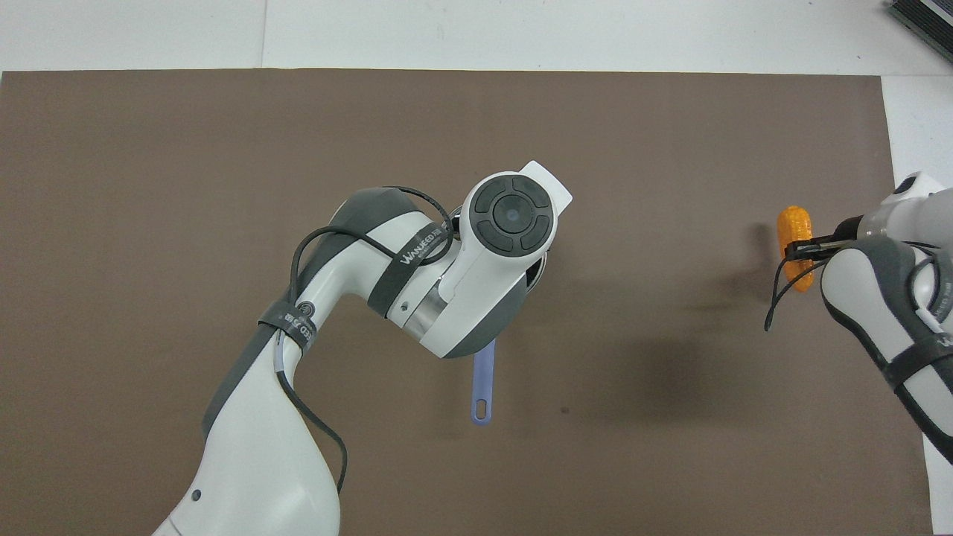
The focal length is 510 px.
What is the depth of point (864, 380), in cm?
85.7
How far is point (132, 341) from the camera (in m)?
0.849
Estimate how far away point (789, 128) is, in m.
0.925
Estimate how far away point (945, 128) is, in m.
0.923
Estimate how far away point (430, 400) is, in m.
0.852
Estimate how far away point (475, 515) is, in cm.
82.4
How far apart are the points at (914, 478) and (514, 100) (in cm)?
92.6
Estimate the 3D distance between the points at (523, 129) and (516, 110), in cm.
3.9
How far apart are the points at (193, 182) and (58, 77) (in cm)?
33.6
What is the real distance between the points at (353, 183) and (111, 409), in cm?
54.0
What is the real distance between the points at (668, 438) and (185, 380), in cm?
80.7
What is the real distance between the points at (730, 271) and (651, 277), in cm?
14.0
